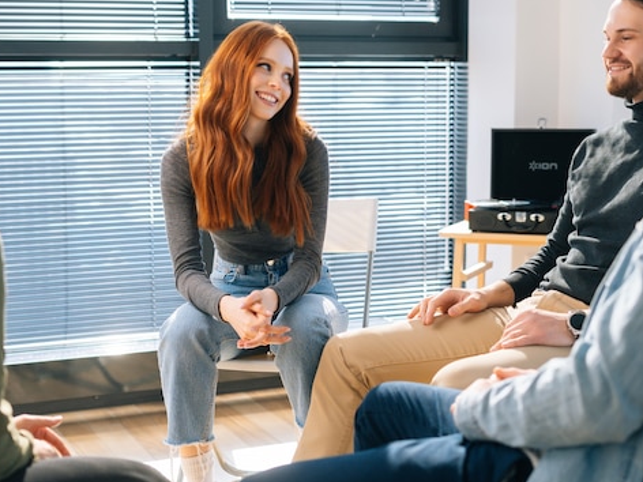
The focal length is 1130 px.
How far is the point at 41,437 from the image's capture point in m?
1.95

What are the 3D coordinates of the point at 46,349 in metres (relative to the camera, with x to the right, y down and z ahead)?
(-1.04, 0.41, 4.28)

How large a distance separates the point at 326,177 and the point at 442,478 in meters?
1.54

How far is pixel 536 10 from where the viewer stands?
4525 millimetres

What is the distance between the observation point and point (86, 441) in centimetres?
393

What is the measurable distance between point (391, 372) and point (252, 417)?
170cm

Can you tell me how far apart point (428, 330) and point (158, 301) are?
6.51 feet

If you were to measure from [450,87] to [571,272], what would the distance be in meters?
2.28

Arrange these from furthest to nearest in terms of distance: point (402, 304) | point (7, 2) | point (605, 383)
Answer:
point (402, 304) > point (7, 2) > point (605, 383)

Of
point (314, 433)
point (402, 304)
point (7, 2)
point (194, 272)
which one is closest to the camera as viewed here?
point (314, 433)

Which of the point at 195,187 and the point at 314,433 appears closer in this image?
the point at 314,433

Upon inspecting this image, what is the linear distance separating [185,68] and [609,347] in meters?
3.12

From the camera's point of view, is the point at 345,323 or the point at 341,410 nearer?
the point at 341,410

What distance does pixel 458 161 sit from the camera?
4917 millimetres

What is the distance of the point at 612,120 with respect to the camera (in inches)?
166

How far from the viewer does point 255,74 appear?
122 inches

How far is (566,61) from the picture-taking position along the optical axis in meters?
4.56

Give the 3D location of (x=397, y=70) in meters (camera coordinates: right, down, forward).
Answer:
(0.32, -0.72, 4.77)

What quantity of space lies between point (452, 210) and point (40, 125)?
181 centimetres

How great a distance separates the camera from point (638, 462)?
1555 millimetres

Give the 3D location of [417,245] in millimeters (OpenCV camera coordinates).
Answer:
(417, 21, 4889)

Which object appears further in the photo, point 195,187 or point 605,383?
point 195,187

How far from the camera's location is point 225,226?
3.05 m
